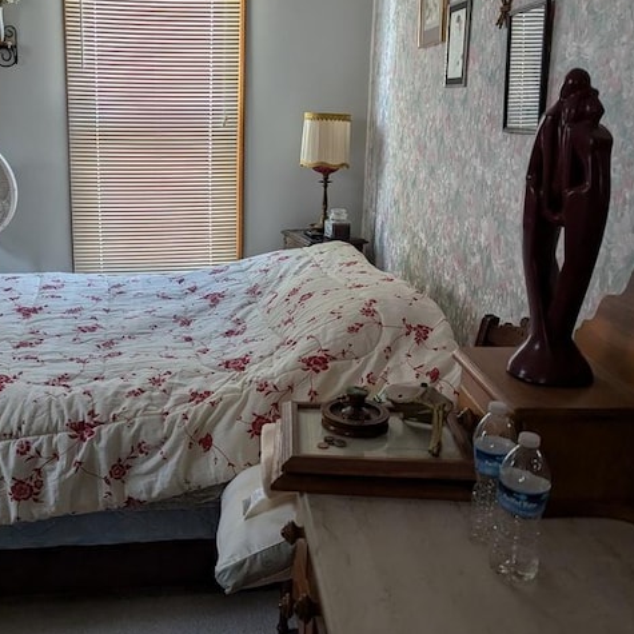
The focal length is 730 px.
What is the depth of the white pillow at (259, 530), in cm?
155.6
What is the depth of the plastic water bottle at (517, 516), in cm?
98.9
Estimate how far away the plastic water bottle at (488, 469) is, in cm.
107.0
